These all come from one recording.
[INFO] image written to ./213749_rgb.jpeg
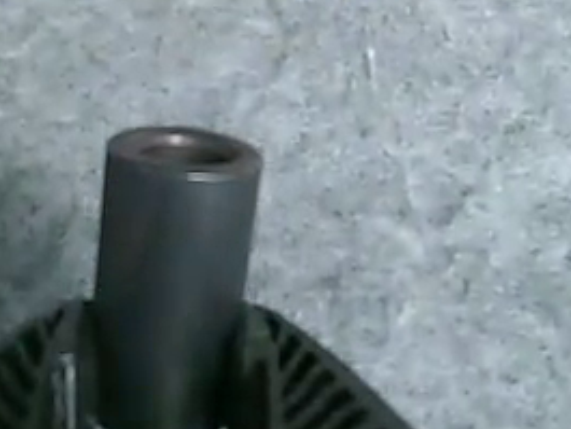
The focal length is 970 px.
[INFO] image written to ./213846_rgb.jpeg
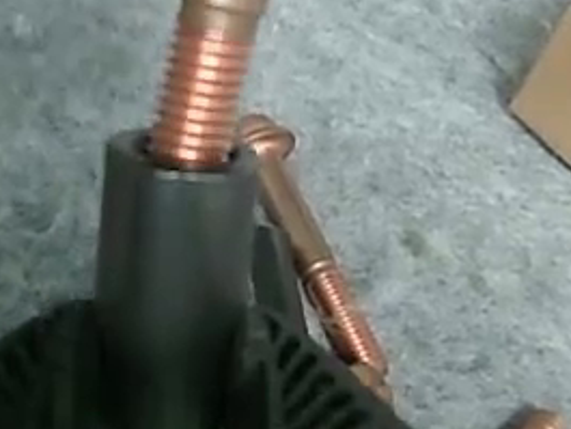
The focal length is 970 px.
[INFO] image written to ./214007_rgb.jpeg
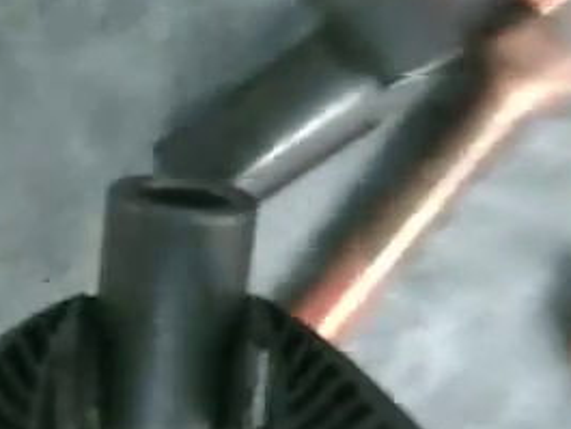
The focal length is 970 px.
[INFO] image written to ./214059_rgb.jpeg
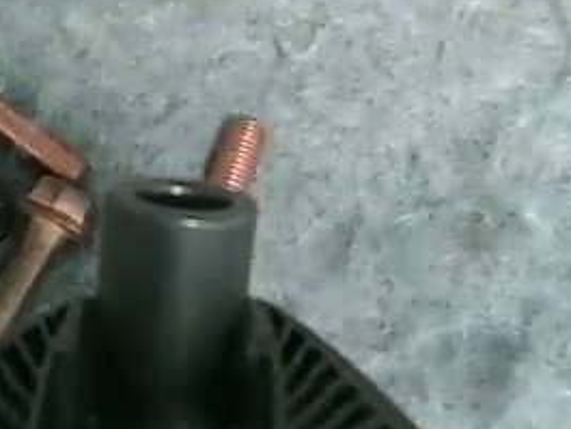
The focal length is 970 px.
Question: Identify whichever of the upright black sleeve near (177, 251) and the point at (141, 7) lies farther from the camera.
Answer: The point at (141, 7)

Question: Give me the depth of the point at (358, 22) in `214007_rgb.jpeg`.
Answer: 14.5 cm

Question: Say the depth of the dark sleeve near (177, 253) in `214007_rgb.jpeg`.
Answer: 11.6 cm

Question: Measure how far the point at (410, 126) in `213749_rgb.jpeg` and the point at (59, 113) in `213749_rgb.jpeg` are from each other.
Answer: 8.0 cm

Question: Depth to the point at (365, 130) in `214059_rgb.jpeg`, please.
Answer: 23.3 cm

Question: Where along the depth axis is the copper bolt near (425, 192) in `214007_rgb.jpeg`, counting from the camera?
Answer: 15.6 cm

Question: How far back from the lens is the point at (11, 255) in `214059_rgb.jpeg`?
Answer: 21.9 cm

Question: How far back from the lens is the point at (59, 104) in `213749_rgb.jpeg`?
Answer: 21.6 cm

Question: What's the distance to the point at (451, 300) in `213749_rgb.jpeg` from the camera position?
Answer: 20.2 cm

